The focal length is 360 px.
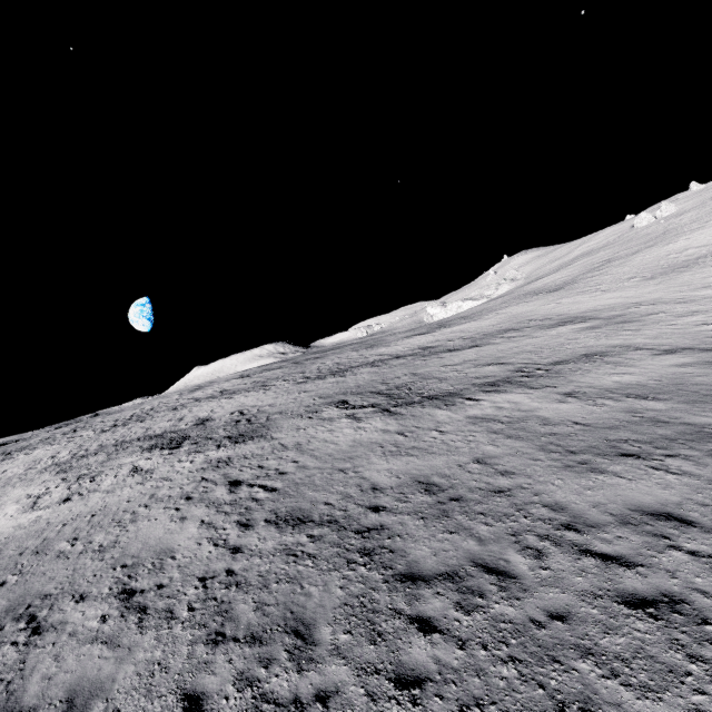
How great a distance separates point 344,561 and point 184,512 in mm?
7654

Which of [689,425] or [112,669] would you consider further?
[689,425]

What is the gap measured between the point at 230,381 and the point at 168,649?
59.5 m

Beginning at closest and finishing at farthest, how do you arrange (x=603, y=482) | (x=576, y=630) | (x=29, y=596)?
(x=576, y=630), (x=603, y=482), (x=29, y=596)

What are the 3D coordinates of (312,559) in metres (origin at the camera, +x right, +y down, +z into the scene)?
(-1.11, 5.11, 8.97)

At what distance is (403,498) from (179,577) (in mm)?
6445

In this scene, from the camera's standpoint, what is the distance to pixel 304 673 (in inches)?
240

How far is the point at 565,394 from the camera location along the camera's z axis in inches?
656

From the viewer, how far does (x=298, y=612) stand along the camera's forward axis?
7398 mm

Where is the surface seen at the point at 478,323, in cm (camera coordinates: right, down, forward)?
(1600, -427, 4634)

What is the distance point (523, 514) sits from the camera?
9000mm

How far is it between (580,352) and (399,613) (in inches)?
861

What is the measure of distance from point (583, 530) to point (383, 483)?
228 inches

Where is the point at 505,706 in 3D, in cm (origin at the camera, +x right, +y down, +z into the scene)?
(211, 495, 502)

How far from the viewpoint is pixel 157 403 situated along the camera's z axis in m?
59.4

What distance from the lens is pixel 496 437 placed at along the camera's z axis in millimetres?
13680

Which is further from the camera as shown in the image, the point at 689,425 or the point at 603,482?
the point at 689,425

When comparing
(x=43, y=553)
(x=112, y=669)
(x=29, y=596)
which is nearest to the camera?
(x=112, y=669)

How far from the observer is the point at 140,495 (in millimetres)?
16156

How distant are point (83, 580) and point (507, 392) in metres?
18.6

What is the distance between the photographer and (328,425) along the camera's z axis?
65.0 ft

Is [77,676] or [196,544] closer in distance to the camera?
[77,676]

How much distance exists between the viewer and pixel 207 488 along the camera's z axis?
14891mm
